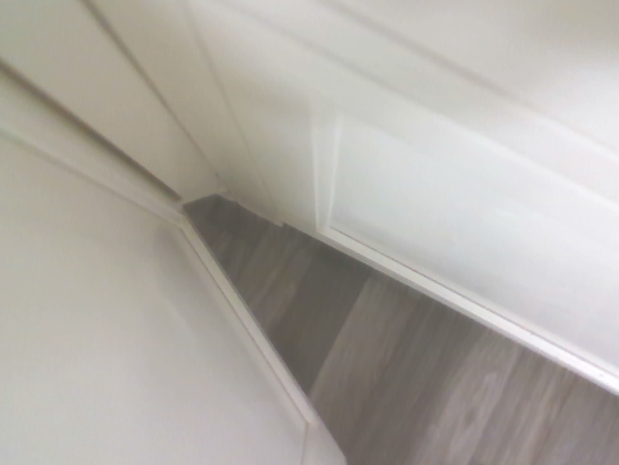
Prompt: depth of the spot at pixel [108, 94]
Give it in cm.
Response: 45.5 centimetres

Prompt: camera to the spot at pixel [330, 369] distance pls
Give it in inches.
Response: 33.0 inches

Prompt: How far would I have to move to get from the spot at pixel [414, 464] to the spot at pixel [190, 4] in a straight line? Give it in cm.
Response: 66.2 centimetres

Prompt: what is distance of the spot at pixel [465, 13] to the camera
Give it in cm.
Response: 18.0 centimetres

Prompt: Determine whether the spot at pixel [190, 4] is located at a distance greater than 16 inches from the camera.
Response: No

